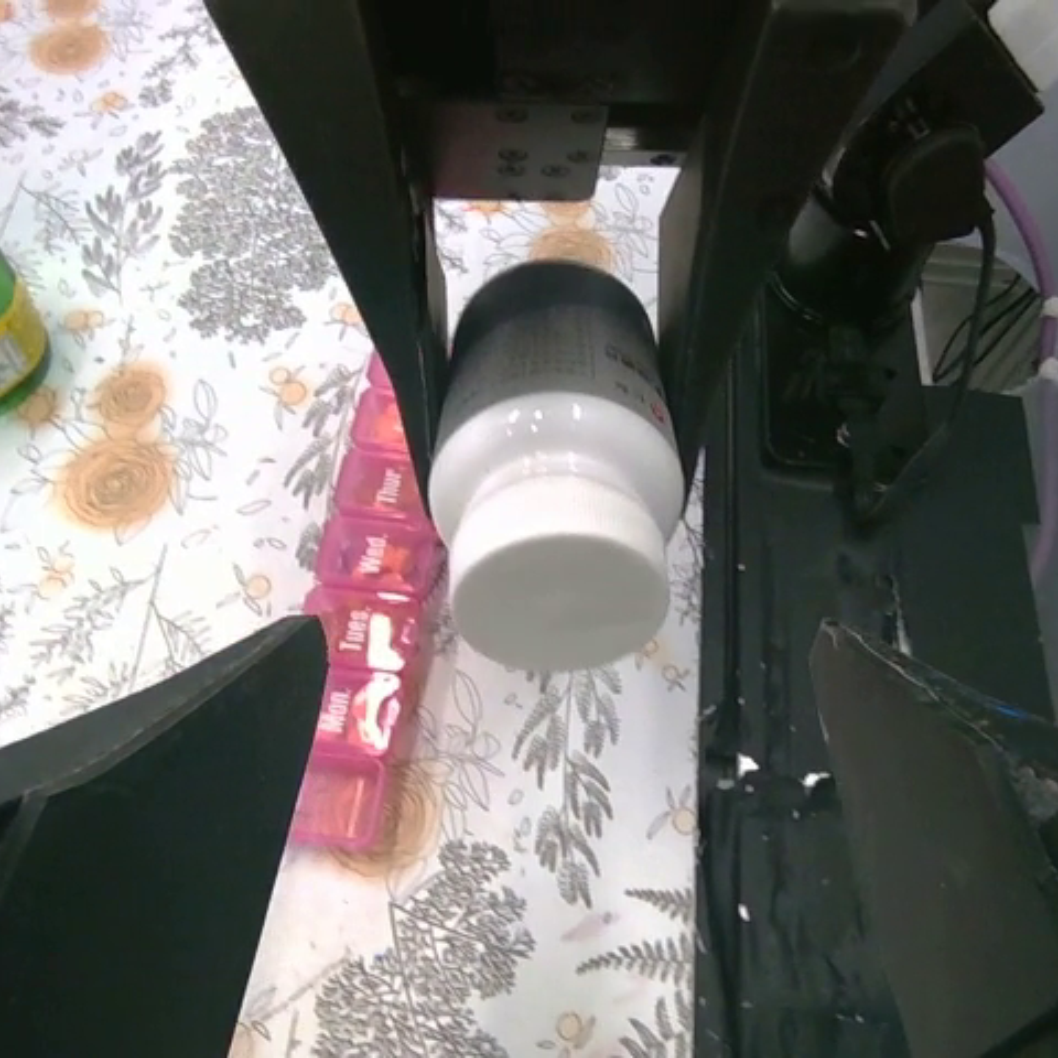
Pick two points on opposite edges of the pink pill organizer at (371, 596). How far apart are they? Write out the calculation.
Actual size ≈ 4.2 cm
Opposite edges: (310, 596), (430, 613)
Size in the image = √((430 - 310)² + (613 - 596)²) = 121 px
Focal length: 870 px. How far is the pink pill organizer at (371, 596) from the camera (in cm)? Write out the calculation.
Distance from the camera = focal length × actual size / size in the image = 870 × 4.2 / 121 = 30.2 cm
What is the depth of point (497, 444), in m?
0.156
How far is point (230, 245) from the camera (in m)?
0.400
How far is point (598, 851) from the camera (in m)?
0.288
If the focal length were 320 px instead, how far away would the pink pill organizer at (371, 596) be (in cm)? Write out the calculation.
Distance from the camera = focal length × actual size / size in the image = 320 × 4.2 / 121 = 11.1 cm
